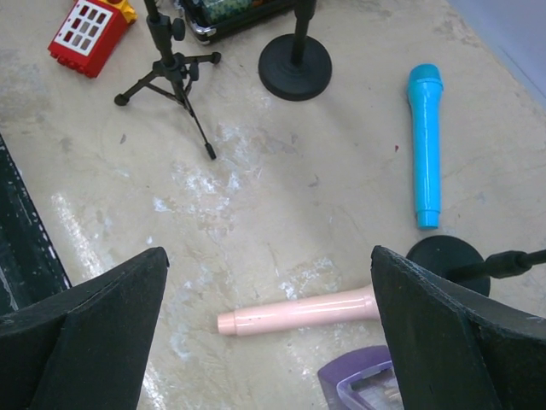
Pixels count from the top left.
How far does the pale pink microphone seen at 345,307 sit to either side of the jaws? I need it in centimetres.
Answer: The TCP must translate sideways to align with the pale pink microphone seen at 345,307, by 8.8 cm right.
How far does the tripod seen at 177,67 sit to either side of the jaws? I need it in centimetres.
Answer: The TCP must translate sideways to align with the tripod seen at 177,67, by 10.8 cm left.
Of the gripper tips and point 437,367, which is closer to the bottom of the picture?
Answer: Point 437,367 is closer to the bottom edge than the gripper tips.
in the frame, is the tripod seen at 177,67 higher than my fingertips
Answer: Yes.
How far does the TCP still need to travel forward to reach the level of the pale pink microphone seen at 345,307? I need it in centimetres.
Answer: Ignoring sideways offset, the pale pink microphone seen at 345,307 is ahead of the fingertips along the approach axis by 13.0 cm.
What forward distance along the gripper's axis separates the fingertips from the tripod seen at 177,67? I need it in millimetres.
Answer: Moving straight along its axis, the tool tip reaches the level of the tripod seen at 177,67 after 341 mm.
